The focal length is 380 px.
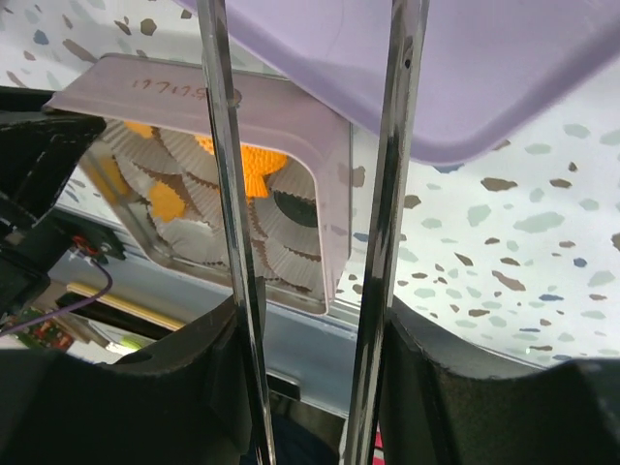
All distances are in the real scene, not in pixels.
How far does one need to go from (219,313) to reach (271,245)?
0.681 ft

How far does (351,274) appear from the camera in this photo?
36.5cm

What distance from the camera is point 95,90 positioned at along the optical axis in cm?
22.1

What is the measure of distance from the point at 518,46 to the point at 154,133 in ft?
0.703

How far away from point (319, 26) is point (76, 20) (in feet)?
0.539

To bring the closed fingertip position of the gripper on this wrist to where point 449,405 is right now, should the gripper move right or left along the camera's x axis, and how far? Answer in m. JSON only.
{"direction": "right", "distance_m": 0.020}

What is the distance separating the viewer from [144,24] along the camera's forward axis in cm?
21.9

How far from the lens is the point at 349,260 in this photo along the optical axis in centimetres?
34.6

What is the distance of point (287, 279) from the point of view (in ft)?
1.109

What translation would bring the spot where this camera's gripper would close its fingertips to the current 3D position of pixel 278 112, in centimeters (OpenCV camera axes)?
(-1.9, -8.3, 4.8)

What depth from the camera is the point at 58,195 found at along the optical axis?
23.0 centimetres

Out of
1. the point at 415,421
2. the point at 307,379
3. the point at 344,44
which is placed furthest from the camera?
the point at 307,379

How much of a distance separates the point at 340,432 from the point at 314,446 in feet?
0.285

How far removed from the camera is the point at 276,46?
0.644 feet

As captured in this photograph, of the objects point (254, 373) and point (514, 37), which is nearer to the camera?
point (254, 373)

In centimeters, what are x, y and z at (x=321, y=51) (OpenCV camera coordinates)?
(0.2, -9.5, 19.2)

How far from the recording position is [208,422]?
69 millimetres

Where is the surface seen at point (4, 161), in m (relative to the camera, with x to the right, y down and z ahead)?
(-0.163, -0.040, 0.195)

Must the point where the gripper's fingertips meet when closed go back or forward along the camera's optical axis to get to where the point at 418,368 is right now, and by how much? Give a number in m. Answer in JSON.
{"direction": "back", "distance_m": 0.082}

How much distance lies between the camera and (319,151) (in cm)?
19.1

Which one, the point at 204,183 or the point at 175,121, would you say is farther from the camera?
the point at 204,183

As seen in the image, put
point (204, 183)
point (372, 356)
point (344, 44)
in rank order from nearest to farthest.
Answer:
point (372, 356)
point (344, 44)
point (204, 183)

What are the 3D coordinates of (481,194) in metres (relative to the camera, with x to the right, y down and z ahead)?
(0.101, -0.027, 0.233)

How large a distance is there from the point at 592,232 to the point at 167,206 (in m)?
0.300

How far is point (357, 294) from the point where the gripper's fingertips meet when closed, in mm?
253

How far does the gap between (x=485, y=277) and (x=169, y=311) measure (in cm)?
55.2

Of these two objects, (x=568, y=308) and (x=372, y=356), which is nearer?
(x=372, y=356)
